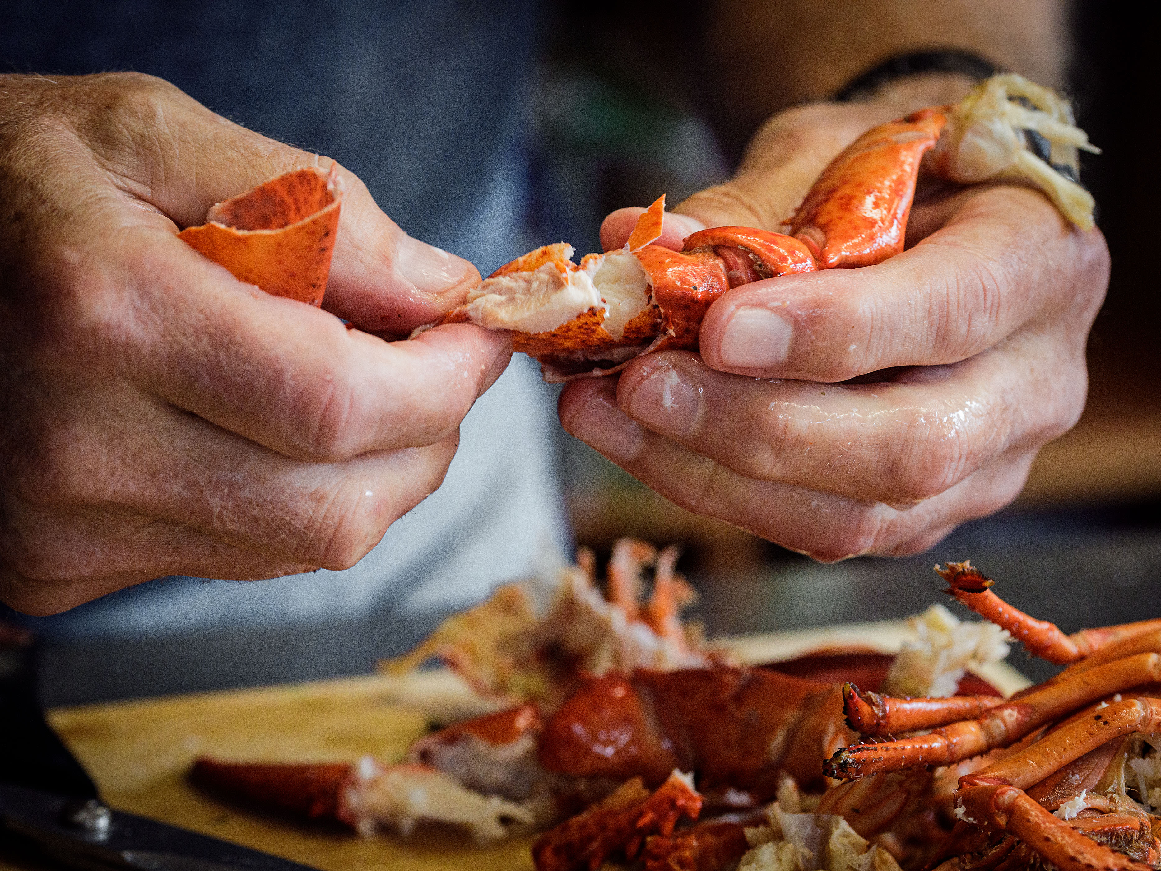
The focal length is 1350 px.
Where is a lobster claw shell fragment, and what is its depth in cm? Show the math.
Location: (276, 234)
Edges: (201, 252), (338, 216)
Span in the image = sqrt((338 - 201)^2 + (252 - 216)^2) = 142 px
Actual span ≈ 2.9 cm
Distance = focal length * actual span / span in the image = 1350 * 2.9 / 142 = 27.6 cm
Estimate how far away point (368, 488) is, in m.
0.297
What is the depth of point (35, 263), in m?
0.271
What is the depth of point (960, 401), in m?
0.338
